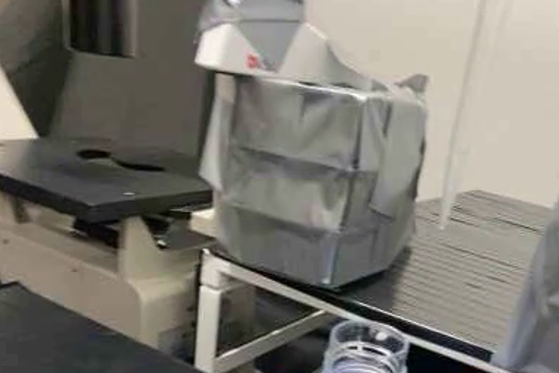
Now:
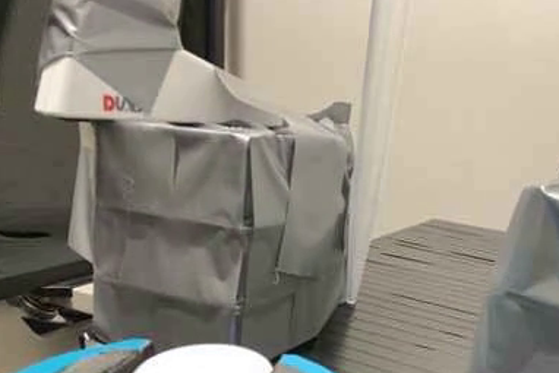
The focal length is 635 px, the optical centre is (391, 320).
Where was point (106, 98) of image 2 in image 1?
[250, 58]
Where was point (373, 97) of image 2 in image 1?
[474, 72]
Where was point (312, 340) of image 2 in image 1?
[383, 270]
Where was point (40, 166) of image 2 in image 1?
[117, 111]
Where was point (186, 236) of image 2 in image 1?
[303, 173]
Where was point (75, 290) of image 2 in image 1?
[194, 214]
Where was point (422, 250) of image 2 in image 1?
[466, 214]
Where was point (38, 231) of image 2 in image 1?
[155, 166]
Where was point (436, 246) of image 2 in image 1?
[478, 212]
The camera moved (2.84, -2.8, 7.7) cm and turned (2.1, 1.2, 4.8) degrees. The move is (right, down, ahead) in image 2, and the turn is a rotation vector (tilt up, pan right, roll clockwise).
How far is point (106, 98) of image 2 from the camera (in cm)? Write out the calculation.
Same point in image 1: (250, 58)
Lens distortion: small
Corrected for the turn = (250, 58) rotated by (-2.1, -1.2, -4.8) degrees = (218, 97)
Shift in x = 218 - 106 = 112 px
Pixels from centre = 218 - 391 = -173 px
Depth = (focal length × move right - pixels from centre × move ahead) / shift = (635 × 2.84 - (-173) × 7.7) / 112 = (1803.4 - (-1332.1)) / 112 = 3135.5 / 112 = 28.0 cm
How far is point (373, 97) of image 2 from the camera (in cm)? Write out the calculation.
Same point in image 1: (474, 72)
Lens distortion: small
Corrected for the turn = (474, 72) rotated by (-2.1, -1.2, -4.8) degrees = (440, 94)
Shift in x = 440 - 373 = 67 px
Pixels from centre = 440 - 391 = 49 px
Depth = (focal length × move right - pixels from centre × move ahead) / shift = (635 × 2.84 - 49 × 7.7) / 67 = (1803.4 - 377.3) / 67 = 1426.1 / 67 = 21.3 cm
